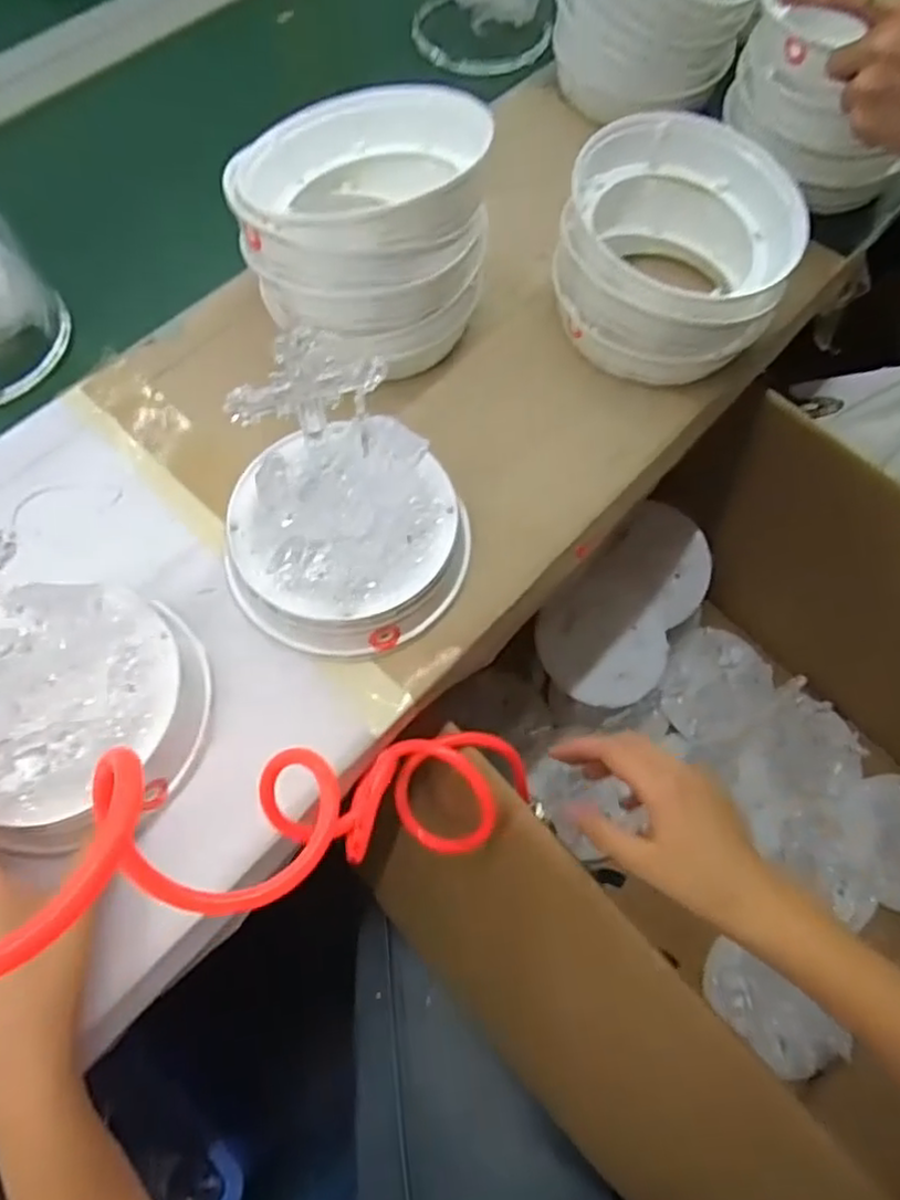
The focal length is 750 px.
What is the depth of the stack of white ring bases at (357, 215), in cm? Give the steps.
Edges: (390, 85), (392, 381)
Actual size ≈ 19.7 cm
Size in the image = √((392 − 390)² + (381 − 85)²) = 296 px
Distance = focal length × actual size ÷ size in the image = 750 × 19.7 ÷ 296 = 49.9 cm
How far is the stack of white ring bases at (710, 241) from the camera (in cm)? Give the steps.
Edges: (680, 112), (680, 386)
Actual size ≈ 18.9 cm
Size in the image = 386 − 112 = 274 px
Distance = focal length × actual size ÷ size in the image = 750 × 18.9 ÷ 274 = 51.7 cm
